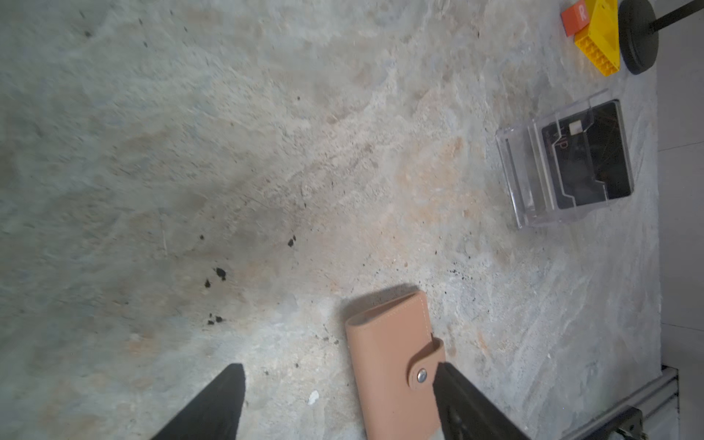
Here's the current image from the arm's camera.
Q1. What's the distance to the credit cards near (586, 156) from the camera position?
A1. About 0.25 m.

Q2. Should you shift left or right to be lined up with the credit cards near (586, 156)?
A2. Right.

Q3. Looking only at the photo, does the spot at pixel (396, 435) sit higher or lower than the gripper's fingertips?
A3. Lower.

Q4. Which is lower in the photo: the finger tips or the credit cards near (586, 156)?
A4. The finger tips.

